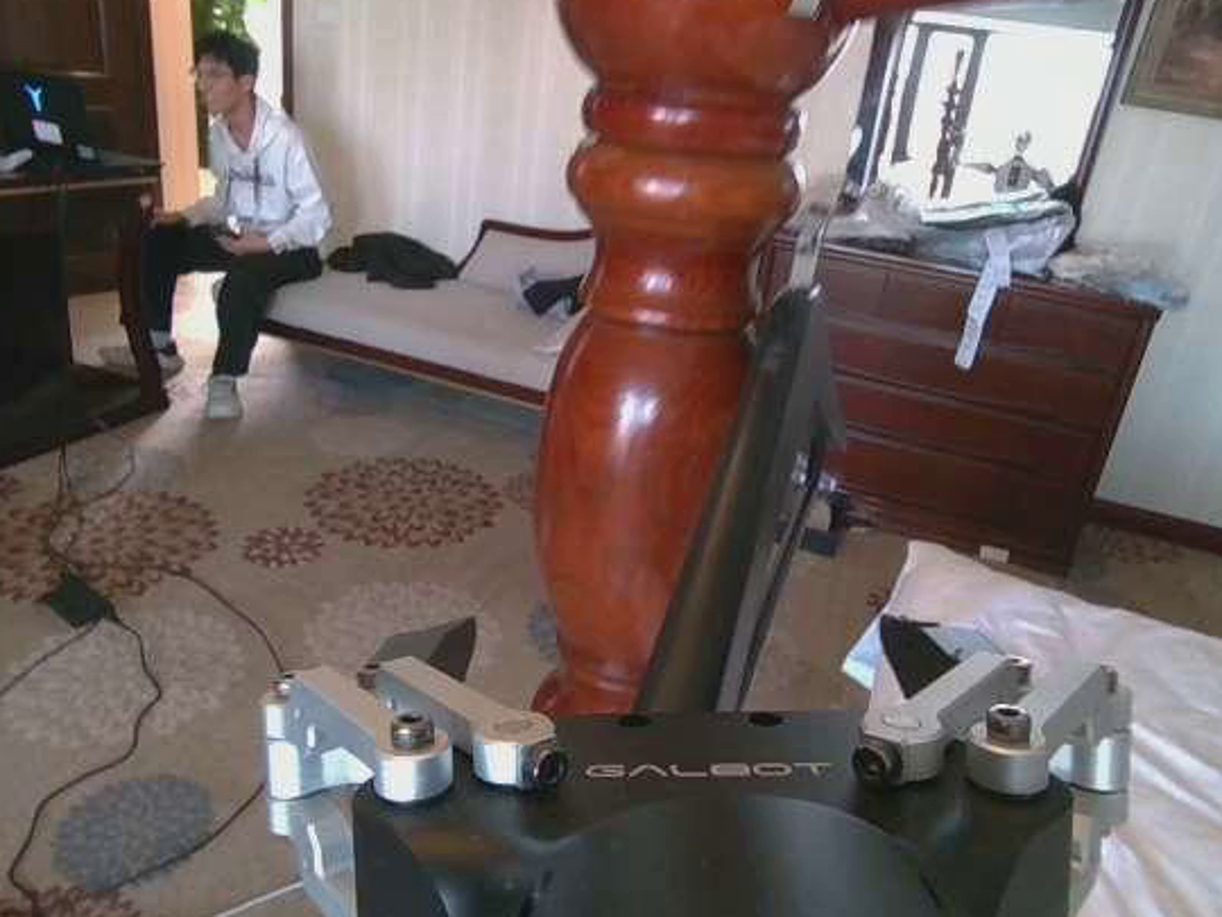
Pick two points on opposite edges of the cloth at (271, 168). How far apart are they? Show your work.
True size ~ 40.5 cm
Opposite edges: (253, 227), (287, 119)
Size in the image = sqrt((287 - 253)**2 + (227 - 119)**2) = 113 px
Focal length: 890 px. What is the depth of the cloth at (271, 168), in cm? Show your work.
Distance from the camera = focal length * true size / size in the image = 890 * 40.5 / 113 = 319.0 cm
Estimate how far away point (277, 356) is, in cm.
368.4
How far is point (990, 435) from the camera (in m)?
2.824
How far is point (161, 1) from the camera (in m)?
4.030
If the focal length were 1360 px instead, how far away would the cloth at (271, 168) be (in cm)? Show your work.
Distance from the camera = focal length * true size / size in the image = 1360 * 40.5 / 113 = 487.4 cm
